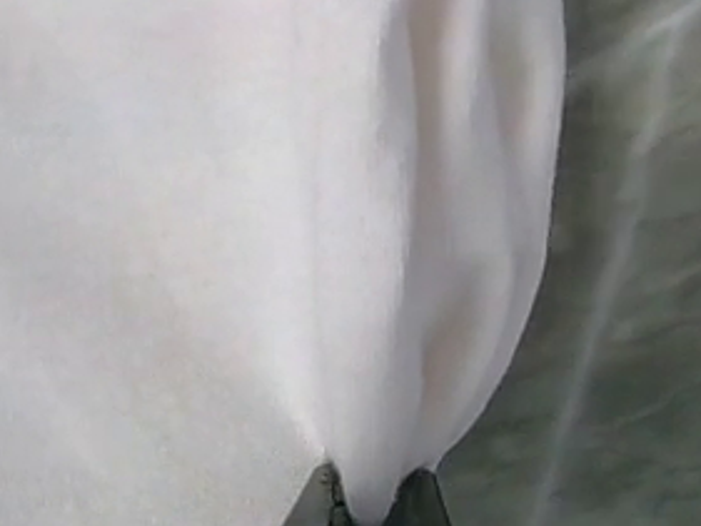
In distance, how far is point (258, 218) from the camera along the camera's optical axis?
0.143m

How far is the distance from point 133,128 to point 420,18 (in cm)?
4.6

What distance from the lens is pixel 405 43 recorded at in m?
0.125

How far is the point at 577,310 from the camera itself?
0.140 m

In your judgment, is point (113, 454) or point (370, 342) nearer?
point (370, 342)

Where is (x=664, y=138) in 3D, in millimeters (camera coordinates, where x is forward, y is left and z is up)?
(130, -42, 16)

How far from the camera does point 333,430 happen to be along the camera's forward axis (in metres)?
0.142

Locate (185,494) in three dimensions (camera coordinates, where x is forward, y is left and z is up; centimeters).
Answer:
(16.2, 2.7, -3.9)

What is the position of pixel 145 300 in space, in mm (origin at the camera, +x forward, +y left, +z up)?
(153, 31, -6)

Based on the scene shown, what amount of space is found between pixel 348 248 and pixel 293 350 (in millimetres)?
22

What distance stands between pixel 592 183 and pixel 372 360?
38 millimetres

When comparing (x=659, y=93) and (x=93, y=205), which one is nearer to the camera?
(x=659, y=93)

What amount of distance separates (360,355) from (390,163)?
2.6cm

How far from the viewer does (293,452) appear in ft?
0.502

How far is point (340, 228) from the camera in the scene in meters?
0.133

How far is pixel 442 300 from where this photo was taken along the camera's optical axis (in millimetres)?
134

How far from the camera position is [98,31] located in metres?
0.141

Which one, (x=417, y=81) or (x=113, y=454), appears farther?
(x=113, y=454)

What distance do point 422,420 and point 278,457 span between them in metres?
0.029

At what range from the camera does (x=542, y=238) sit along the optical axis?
0.135 meters
